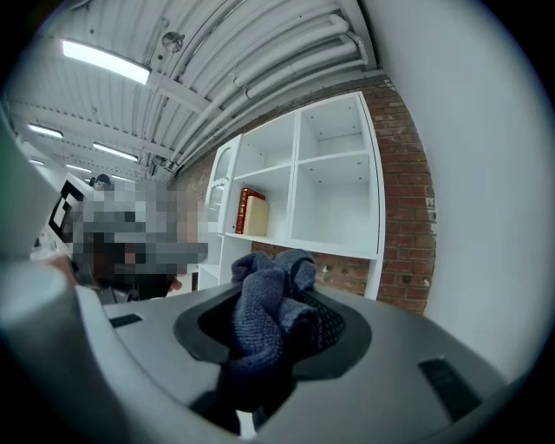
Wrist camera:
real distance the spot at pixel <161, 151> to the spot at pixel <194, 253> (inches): 144.2
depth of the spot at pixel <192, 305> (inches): 2.3
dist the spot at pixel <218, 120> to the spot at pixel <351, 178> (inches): 64.1
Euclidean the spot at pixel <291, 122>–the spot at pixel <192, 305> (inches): 31.3
